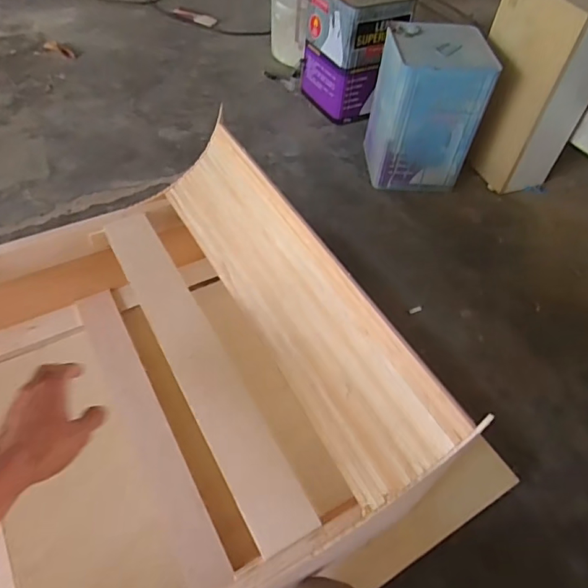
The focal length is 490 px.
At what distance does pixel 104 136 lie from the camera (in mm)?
1417

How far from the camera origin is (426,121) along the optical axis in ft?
3.91

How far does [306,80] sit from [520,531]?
1353mm

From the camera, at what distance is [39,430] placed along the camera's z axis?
42.9 centimetres

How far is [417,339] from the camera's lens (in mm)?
1089

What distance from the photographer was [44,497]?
0.73 meters

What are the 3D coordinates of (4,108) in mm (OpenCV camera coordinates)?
(-890, -571, 1499)

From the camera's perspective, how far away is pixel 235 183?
814 mm

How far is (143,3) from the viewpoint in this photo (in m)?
2.03

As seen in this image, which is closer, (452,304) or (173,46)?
(452,304)

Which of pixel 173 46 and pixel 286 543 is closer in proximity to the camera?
pixel 286 543

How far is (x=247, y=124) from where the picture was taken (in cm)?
149.1

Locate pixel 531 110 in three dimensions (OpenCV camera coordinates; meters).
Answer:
(0.569, -0.440, 1.169)

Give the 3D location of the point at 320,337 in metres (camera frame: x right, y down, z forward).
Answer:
(0.037, 0.059, 0.663)

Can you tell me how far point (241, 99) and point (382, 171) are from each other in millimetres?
574

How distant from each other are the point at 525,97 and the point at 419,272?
0.50 meters

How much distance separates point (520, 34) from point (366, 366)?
991mm

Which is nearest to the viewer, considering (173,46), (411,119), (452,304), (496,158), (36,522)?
(36,522)

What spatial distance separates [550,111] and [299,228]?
2.662 ft

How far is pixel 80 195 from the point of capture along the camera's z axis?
1.25m

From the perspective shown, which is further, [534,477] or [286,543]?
[534,477]

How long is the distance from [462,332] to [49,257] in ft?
2.72

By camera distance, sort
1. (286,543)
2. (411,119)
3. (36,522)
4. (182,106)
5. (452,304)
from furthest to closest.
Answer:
(182,106)
(411,119)
(452,304)
(36,522)
(286,543)
